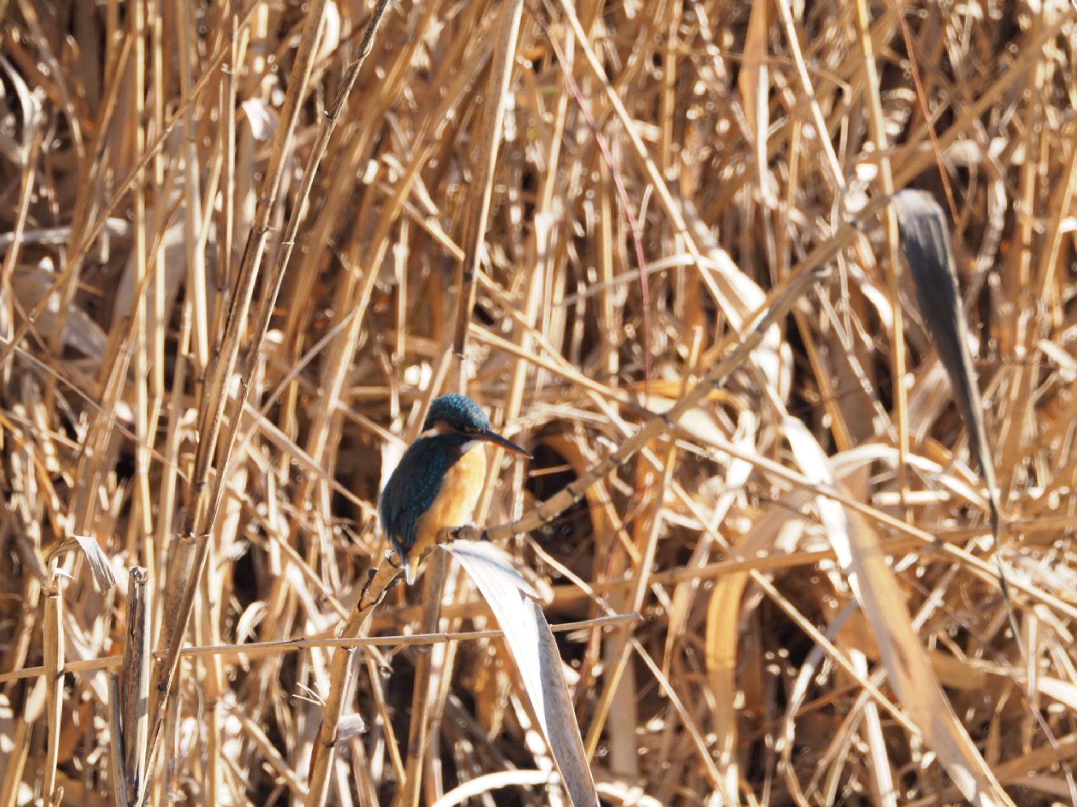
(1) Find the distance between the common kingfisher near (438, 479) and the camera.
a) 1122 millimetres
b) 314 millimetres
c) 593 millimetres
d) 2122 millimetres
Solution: a
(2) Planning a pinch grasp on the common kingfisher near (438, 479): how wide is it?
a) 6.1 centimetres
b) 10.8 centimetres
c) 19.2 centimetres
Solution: a
